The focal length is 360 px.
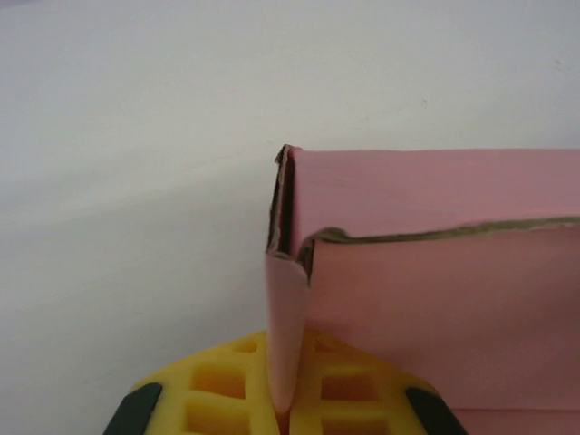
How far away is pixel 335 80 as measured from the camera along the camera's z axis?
0.25 m

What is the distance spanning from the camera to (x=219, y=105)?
0.799ft

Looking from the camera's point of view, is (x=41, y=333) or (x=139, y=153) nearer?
(x=41, y=333)

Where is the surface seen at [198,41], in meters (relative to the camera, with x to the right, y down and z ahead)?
(-0.073, -0.146, 0.292)

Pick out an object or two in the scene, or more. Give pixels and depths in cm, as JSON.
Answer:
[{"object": "paper box", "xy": [435, 272], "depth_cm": 10.6}]

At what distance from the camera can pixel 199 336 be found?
0.15 meters

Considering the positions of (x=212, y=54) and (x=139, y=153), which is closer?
(x=139, y=153)

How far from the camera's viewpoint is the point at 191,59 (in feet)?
0.91

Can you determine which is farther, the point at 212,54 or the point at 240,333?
the point at 212,54

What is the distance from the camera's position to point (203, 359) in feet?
0.24

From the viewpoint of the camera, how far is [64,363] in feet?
0.49

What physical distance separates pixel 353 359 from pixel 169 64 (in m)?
0.27

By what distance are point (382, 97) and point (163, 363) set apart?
0.21m

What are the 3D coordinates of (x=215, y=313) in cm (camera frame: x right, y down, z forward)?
(-3.2, 4.3, 16.0)

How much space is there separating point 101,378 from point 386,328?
0.388ft

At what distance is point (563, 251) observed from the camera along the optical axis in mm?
107

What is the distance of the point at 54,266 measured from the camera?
17.7 centimetres

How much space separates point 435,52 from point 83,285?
0.28 metres
